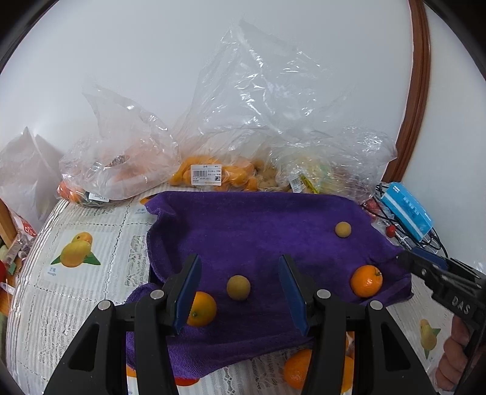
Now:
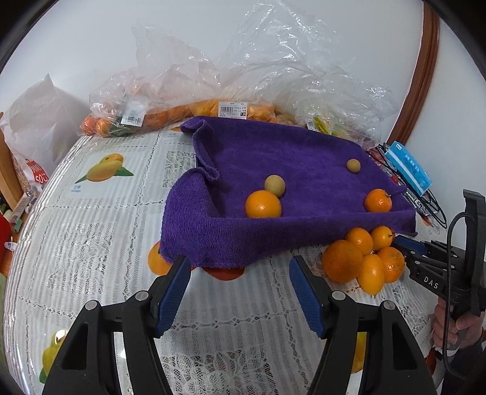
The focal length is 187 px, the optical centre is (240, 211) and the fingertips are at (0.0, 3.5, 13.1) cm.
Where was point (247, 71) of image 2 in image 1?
[211, 135]
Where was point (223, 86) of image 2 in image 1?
[189, 152]
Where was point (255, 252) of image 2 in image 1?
[211, 368]
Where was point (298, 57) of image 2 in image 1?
[264, 121]
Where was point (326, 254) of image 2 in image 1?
[288, 363]
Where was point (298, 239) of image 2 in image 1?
[256, 354]
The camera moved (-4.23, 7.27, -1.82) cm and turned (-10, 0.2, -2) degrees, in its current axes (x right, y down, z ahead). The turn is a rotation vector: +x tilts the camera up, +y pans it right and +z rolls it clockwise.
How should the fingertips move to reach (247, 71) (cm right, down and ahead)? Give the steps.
Match in image 1: (211, 135)
Lens distortion: too large to triangulate
Depth by eye ≈ 20.9 cm
Right of the camera ≈ 1.0 cm
Down from the camera ≈ -19.7 cm
From the fingertips = (right, down, depth) - fingertips = (1.0, -19.7, 20.9) - (0.0, 3.5, 13.1) = (1.0, -23.2, 7.8) cm
Between the fingers? no
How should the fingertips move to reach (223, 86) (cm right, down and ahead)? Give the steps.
Match in image 1: (189, 152)
Lens distortion: significant, but it mostly cancels in the depth
Corrected for the turn = (189, 152) rotated by (10, -0.2, 2) degrees = (187, 112)
Shift in x = 187 - 223 = -36 px
Pixels from centre = 187 - 240 = -53 px
Depth = (focal length * move right - pixels from centre * move ahead) / shift = (187 * (-4.23) - (-53) * (-1.82)) / (-36) = (-791.01 - 96.46) / (-36) = -887.47 / (-36) = 24.7 cm
Right of the camera ≈ -2.7 cm
Down from the camera ≈ -19.7 cm
From the fingertips = (right, down, depth) - fingertips = (-2.7, -19.7, 24.7) - (0.0, 3.5, 13.1) = (-2.7, -23.2, 11.6) cm
Between the fingers? no
